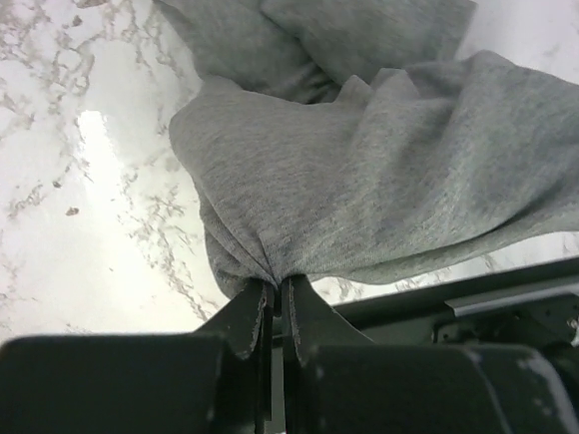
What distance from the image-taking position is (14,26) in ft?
0.924

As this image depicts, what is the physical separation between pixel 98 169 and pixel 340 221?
9.97 inches

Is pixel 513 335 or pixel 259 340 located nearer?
pixel 259 340

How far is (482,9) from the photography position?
1.180 feet

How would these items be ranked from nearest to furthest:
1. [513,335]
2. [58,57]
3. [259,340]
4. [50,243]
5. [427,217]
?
[259,340] → [427,217] → [58,57] → [50,243] → [513,335]

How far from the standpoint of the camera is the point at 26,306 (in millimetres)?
342

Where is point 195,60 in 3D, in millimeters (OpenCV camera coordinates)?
(-76, -126, 311)

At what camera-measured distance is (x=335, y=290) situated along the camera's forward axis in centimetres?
41.2

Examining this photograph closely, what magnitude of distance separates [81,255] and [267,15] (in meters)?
0.257

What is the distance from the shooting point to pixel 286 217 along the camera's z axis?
0.146 meters

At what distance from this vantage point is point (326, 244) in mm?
143

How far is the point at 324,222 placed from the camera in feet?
0.480

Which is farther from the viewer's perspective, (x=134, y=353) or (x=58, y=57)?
(x=58, y=57)

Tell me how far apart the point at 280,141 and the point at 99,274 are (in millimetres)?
248

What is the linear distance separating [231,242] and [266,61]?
219 mm

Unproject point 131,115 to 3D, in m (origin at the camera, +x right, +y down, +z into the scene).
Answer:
(-0.130, -0.083, 0.317)

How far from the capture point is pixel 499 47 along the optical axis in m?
0.374

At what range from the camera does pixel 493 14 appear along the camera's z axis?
0.364 m

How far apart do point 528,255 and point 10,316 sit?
0.544 metres

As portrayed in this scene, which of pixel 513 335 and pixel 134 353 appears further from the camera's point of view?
pixel 513 335

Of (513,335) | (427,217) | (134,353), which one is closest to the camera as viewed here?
(134,353)

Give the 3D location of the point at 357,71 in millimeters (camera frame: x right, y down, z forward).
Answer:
(56, -120, 323)

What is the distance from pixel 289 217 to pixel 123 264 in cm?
25.9
